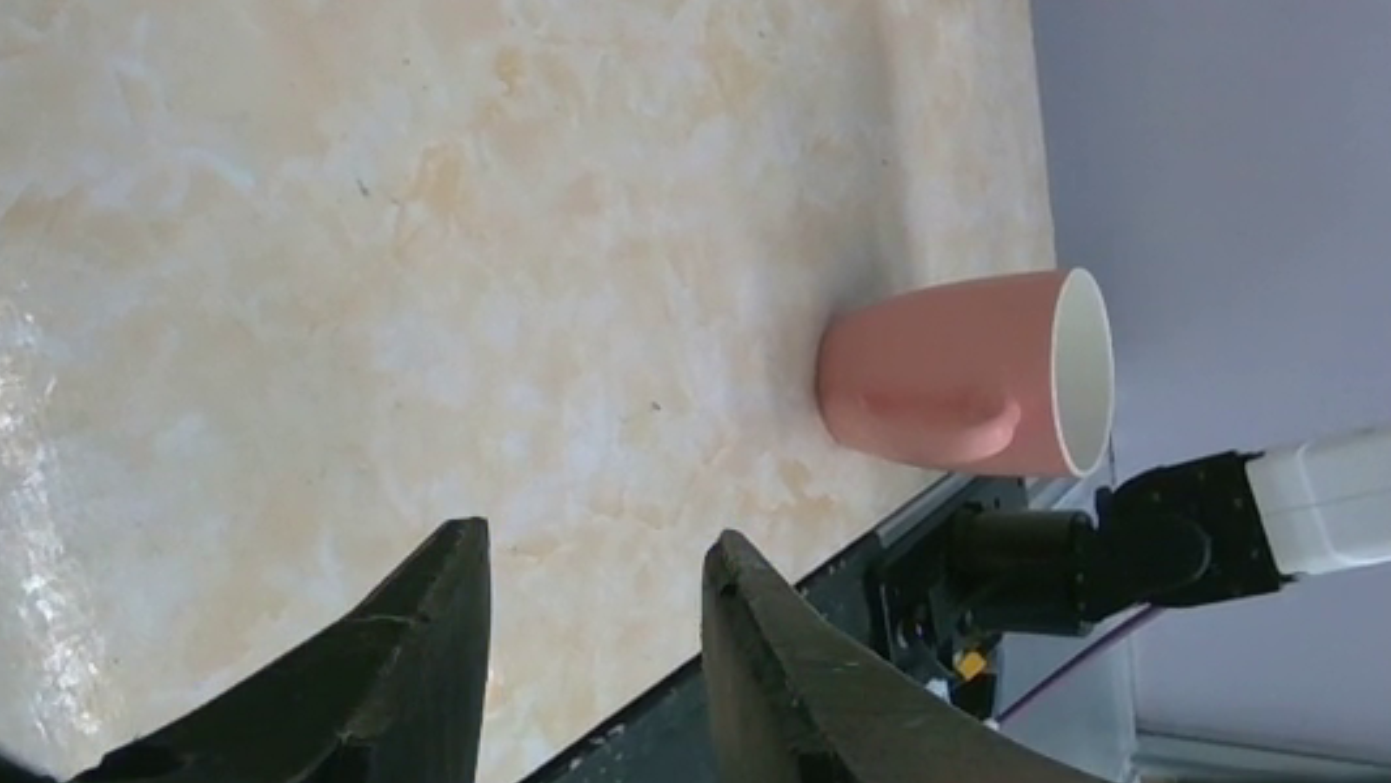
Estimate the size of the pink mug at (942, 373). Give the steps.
Actual size ≈ 12.1 cm
Opposite edges: (818, 373), (1113, 373)
Size in pixels = 1113 - 818 = 295 px
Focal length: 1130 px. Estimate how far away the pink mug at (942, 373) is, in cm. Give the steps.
Distance from the camera = focal length × actual size / size in pixels = 1130 × 12.1 / 295 = 46.3 cm
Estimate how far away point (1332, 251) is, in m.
0.715
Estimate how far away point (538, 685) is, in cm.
34.4
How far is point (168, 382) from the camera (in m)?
0.250
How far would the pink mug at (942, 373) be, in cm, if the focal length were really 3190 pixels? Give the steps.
Distance from the camera = focal length × actual size / size in pixels = 3190 × 12.1 / 295 = 130.8 cm
